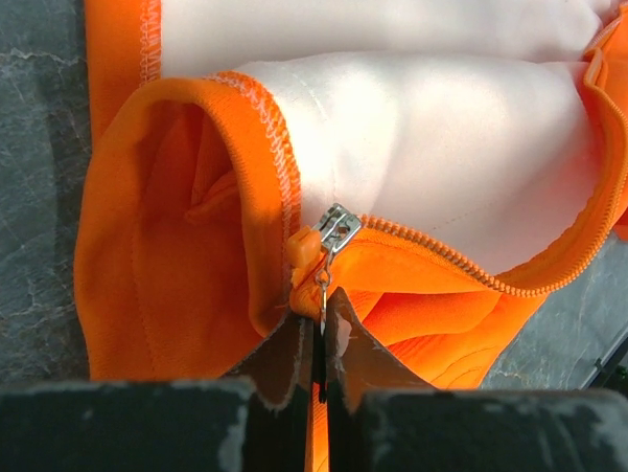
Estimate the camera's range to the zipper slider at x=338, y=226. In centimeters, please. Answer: About 11.6 cm
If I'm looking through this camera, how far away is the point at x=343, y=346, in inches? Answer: About 3.7 in
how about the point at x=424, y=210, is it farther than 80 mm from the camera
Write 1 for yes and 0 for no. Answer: 1
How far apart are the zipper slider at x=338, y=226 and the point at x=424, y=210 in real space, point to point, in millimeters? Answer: About 75 mm
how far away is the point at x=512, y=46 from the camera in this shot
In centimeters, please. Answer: About 28.0 cm
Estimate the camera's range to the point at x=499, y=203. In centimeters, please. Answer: About 20.5 cm
